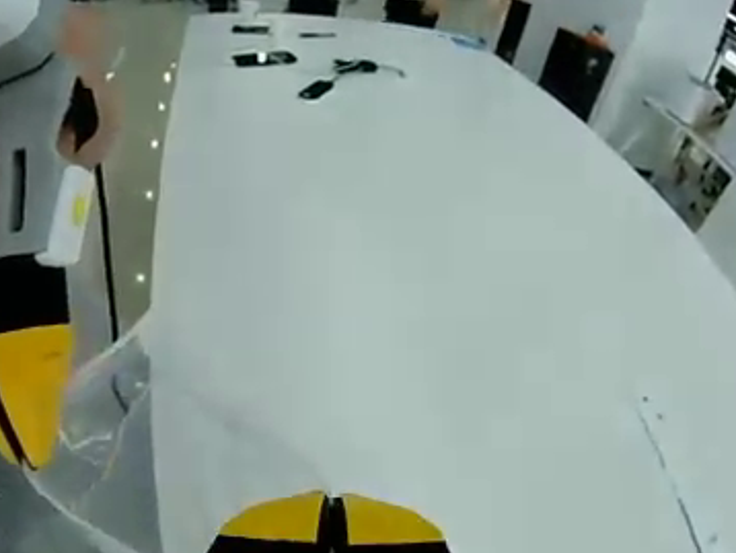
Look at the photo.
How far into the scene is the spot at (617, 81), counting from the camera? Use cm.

221.4 cm

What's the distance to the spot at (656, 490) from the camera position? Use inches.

15.9 in

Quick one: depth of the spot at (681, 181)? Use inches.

105.6 in

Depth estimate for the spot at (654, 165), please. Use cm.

272.6 cm

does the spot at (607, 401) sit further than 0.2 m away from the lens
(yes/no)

Yes

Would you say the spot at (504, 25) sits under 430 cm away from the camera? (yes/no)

Yes

